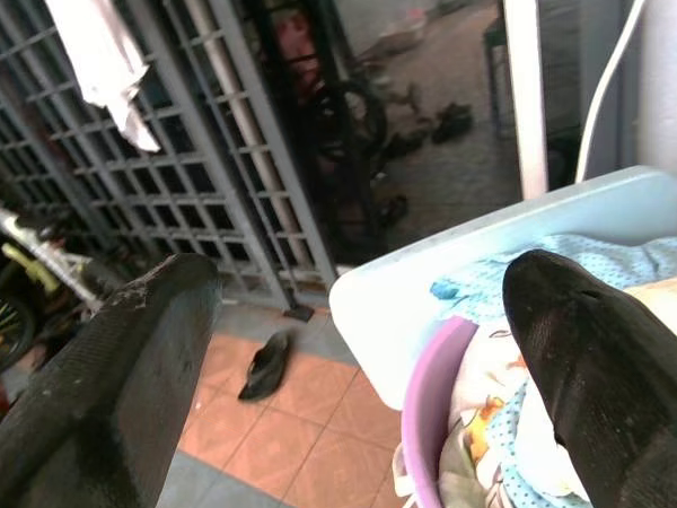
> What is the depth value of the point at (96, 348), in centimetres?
6.2 centimetres
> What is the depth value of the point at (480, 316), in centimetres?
42.8 centimetres
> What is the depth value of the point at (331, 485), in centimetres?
94.9 centimetres
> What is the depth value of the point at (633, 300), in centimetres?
7.3 centimetres
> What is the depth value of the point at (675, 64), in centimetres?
66.7 centimetres
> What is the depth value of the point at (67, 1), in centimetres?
103.6 centimetres
